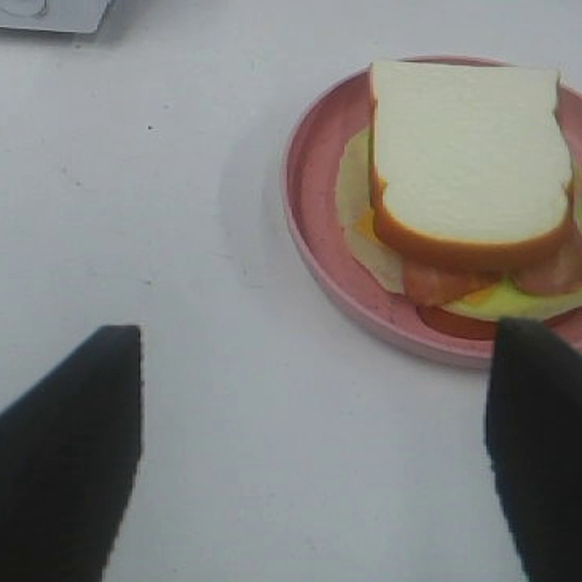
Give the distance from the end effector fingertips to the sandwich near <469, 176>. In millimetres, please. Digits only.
292
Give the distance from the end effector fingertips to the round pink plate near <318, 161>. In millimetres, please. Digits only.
333
